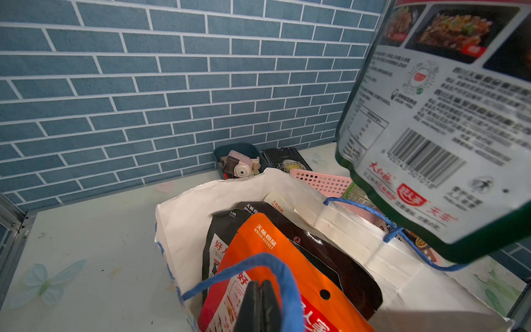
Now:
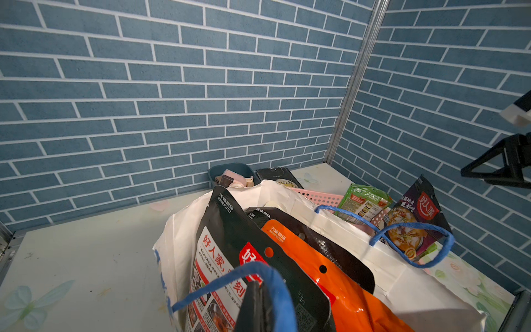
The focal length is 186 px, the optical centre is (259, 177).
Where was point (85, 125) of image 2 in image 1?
[83, 104]
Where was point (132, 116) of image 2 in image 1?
[131, 93]
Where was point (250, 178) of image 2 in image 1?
[257, 159]
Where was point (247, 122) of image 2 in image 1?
[253, 98]
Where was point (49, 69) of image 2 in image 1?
[38, 41]
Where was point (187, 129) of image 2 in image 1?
[190, 107]
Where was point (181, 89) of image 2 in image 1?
[181, 62]
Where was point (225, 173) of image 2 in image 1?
[230, 153]
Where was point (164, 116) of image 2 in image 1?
[165, 93]
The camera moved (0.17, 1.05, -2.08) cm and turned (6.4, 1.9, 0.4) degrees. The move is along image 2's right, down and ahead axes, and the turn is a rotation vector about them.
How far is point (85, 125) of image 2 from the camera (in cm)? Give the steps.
Match in image 1: (83, 104)
Lens distortion: small
With the camera's turn undone = (83, 104) rotated by (-6.4, -1.9, -0.4) degrees = (77, 126)
Shift in x = 77 - 85 = -8 px, too small to triangulate
Depth by eye ≈ 44.3 cm
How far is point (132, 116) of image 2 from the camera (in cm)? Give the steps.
Match in image 1: (131, 93)
Lens distortion: small
With the camera's turn undone = (131, 93) rotated by (-6.4, -1.9, -0.4) degrees = (127, 116)
Shift in x = 127 - 132 = -5 px, too small to triangulate
Depth by eye ≈ 48.3 cm
